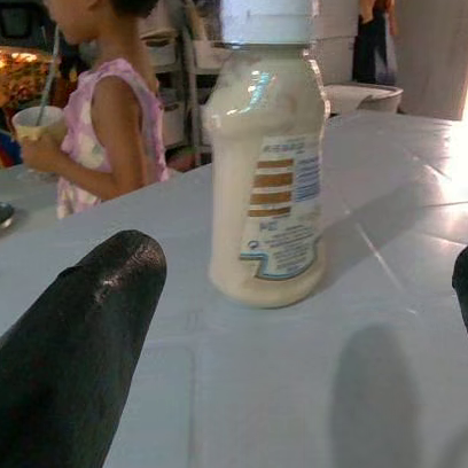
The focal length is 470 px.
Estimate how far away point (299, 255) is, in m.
0.220
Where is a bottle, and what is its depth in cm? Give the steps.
Position in the image: (265, 153)
Endpoints: (211, 148), (321, 148)
Size in pixels = 321 − 211 = 110 px
True size ≈ 4.8 cm
Distance from the camera = focal length × true size / size in pixels = 470 × 4.8 / 110 = 20.5 cm
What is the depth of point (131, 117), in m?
0.776
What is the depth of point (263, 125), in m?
0.188
